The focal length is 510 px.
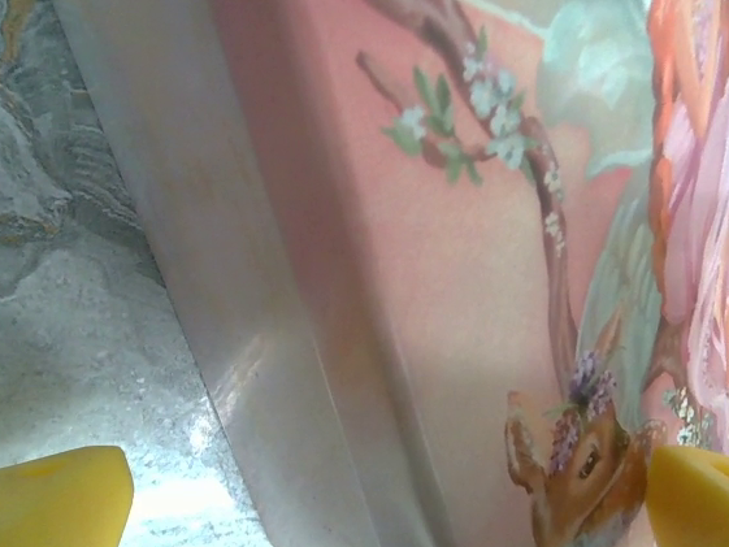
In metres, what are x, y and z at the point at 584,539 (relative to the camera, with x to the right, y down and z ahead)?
(0.035, 0.042, 0.079)

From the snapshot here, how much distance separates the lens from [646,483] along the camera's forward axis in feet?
0.29

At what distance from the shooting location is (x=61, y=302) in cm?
10.6

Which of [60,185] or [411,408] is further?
[60,185]

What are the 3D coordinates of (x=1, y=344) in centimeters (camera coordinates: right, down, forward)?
(-7.1, 1.4, 10.1)

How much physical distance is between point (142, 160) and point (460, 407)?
2.95 inches

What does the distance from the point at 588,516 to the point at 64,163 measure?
11.6 centimetres

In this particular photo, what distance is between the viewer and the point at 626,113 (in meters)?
0.08

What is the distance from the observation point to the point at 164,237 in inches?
4.14

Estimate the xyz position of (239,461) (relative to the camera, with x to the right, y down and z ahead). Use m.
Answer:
(-0.032, 0.049, 0.131)

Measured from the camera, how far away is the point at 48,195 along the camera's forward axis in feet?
0.34

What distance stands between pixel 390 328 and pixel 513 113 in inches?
1.24

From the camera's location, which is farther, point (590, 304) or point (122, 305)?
point (122, 305)

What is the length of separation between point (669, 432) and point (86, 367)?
0.12 metres

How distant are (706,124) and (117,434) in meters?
0.14

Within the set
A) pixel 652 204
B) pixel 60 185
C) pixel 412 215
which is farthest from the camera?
pixel 60 185

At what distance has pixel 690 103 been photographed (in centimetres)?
8.6

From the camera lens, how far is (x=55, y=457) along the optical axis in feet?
0.28

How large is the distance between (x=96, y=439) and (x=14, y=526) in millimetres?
48

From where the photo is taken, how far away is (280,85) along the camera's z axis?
0.180ft

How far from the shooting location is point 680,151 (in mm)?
86

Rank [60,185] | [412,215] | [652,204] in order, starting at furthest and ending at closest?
[60,185] → [652,204] → [412,215]

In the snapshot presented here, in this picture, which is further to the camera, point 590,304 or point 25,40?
point 25,40
